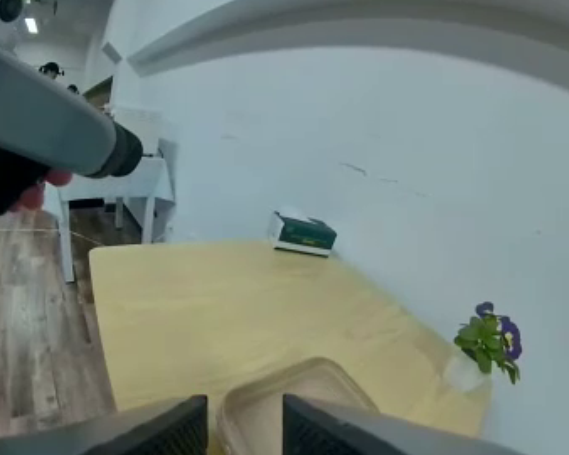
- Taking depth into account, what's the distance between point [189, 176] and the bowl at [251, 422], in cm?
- I'd say 131.8 cm.
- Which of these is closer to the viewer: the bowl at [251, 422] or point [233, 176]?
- The closer one is the bowl at [251, 422].
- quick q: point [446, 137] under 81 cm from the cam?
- yes
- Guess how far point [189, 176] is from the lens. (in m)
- Depth: 1.332 m.
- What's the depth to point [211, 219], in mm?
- It's roughly 1181 mm from the lens.
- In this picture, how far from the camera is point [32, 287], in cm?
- Maybe 97.1 cm.
